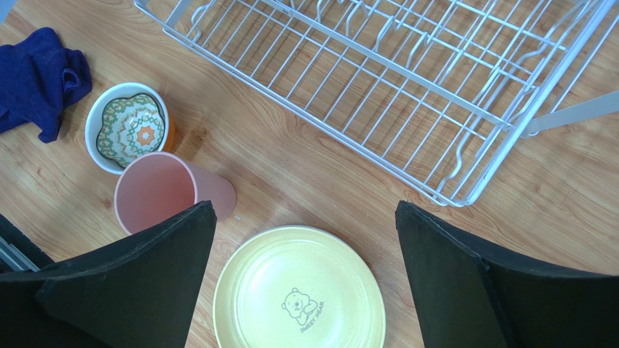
**Question:** If the gripper's lateral error is its position minus the pink tumbler's, with rightward positive in the camera view, is that error negative or positive?
**Answer:** Positive

**Question:** If I tell the robot to shift its gripper leftward in the camera frame, will that help it reach the pink tumbler?
**Answer:** Yes

